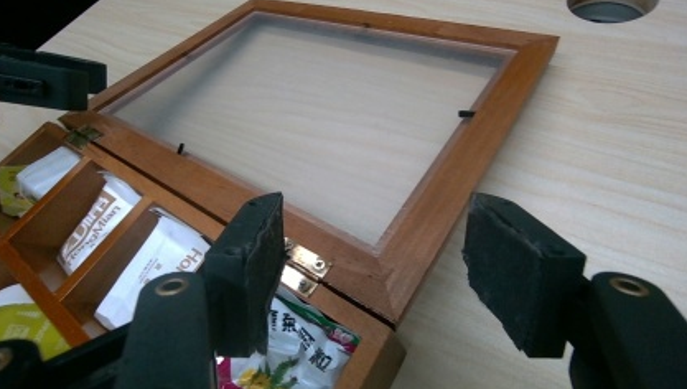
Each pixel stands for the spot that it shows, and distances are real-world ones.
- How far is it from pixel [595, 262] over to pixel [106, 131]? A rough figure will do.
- ~271 mm.
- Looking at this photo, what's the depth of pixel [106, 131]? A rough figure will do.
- ~217 mm.
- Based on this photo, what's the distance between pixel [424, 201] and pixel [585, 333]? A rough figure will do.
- ~84 mm.
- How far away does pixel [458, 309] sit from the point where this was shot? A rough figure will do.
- ~159 mm.
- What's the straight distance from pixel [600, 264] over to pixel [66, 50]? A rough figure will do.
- ~530 mm.
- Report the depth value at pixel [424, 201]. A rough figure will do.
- ~145 mm.
